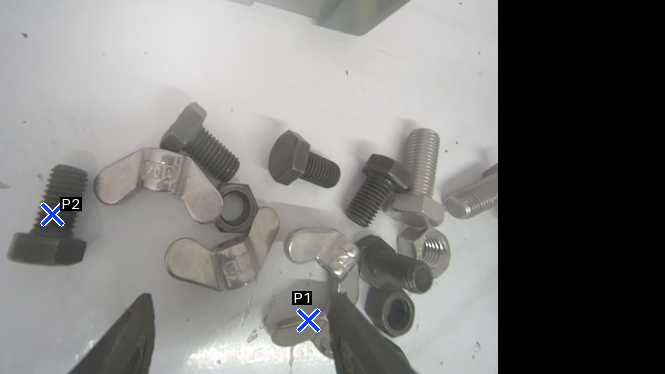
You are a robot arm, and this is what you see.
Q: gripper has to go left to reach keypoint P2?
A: yes
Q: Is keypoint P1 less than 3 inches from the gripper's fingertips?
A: yes
